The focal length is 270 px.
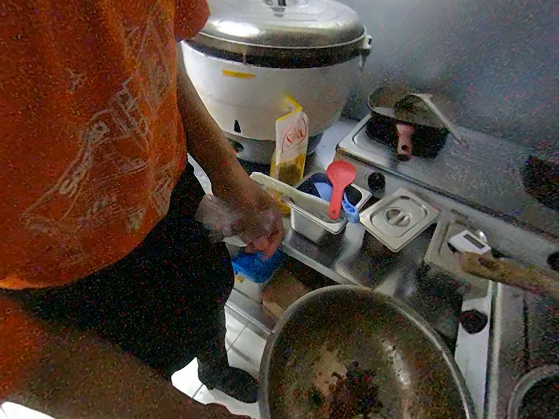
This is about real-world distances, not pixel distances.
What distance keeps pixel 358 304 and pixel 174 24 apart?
1.710 ft

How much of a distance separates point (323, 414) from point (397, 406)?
113 mm

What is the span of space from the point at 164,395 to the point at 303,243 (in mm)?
392

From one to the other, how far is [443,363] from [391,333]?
0.258 feet

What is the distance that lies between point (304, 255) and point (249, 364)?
772 millimetres

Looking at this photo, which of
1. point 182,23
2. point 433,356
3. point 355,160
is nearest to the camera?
point 182,23

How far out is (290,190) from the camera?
0.601 metres

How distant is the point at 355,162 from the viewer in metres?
0.752

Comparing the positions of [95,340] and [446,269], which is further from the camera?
[446,269]

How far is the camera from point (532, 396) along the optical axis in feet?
1.218

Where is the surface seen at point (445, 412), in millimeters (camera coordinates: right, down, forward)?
(239, 293, 394)

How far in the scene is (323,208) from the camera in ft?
1.952

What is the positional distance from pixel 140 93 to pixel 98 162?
120 millimetres

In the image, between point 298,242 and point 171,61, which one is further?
point 298,242

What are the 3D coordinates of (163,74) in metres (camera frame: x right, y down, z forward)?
(-0.169, -0.197, 0.398)

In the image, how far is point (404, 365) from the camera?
437mm

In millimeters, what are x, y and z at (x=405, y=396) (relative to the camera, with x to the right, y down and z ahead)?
(194, 289, 422)

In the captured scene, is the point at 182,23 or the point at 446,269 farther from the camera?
the point at 446,269

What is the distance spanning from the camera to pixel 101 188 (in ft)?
1.360

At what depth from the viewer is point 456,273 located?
501mm

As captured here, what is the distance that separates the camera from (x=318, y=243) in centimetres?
65.3

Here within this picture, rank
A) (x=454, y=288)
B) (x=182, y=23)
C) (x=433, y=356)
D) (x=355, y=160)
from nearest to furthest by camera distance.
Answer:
(x=182, y=23)
(x=433, y=356)
(x=454, y=288)
(x=355, y=160)

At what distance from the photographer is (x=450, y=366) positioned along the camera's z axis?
0.405m
